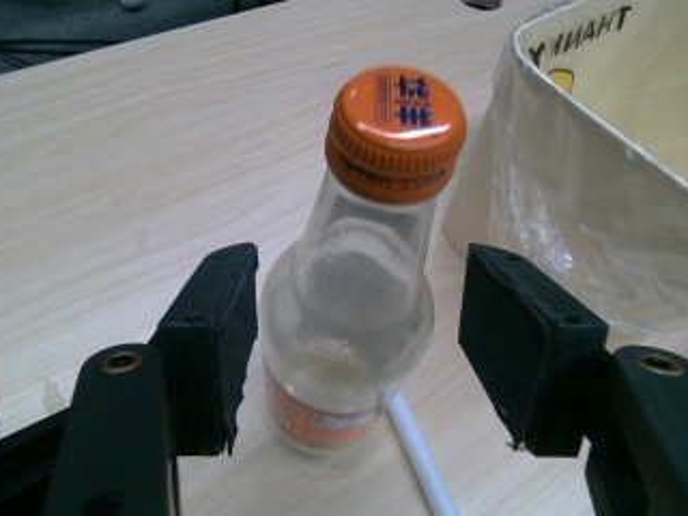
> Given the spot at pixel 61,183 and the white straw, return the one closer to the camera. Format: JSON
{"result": "white straw"}
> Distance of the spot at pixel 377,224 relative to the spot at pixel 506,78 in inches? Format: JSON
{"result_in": 6.3}
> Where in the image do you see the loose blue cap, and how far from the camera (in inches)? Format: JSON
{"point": null, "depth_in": null}
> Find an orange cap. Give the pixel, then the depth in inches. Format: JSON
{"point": [396, 121], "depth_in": 3.8}
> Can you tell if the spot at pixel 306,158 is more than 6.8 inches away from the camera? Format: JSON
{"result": true}
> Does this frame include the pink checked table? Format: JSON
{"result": false}
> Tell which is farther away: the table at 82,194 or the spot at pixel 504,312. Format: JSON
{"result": "table at 82,194"}
